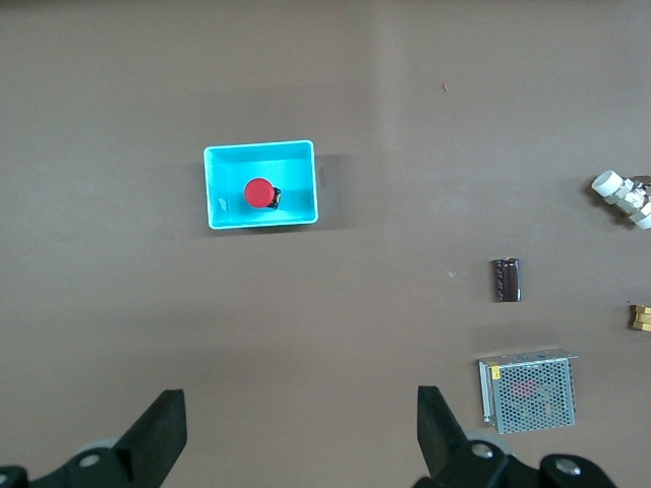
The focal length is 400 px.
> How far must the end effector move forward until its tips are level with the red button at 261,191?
approximately 35.2 centimetres
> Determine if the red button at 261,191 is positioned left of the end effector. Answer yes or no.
yes
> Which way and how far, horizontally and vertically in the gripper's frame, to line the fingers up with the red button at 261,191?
7.6 centimetres to the left, 10.5 centimetres up
